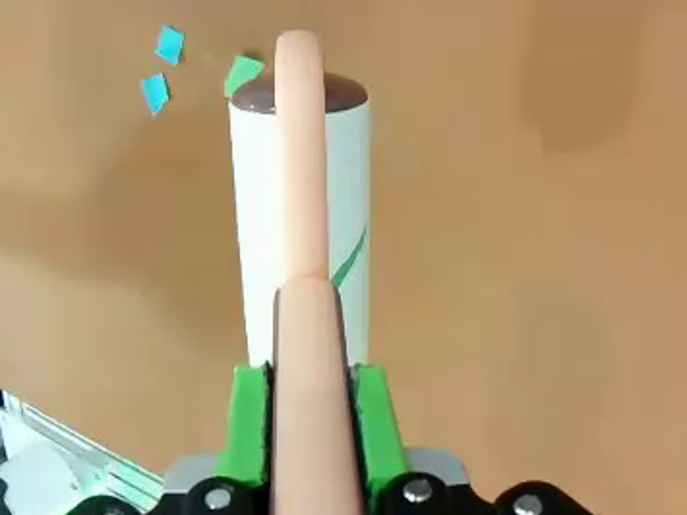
depth at point (x=252, y=428) ... 13.2 cm
Euclidean point (x=111, y=339)–point (x=388, y=182) ... 31.6 cm
point (x=388, y=182) camera distance ... 40.7 cm
Euclidean point (x=14, y=343)–point (x=297, y=510) ... 67.0 cm
measured depth of point (x=107, y=227) ... 55.1 cm
point (x=111, y=339) z-depth ... 59.0 cm
sensor-to-point (x=297, y=510) distance ... 11.4 cm
camera-to-point (x=14, y=343) distance ... 68.8 cm
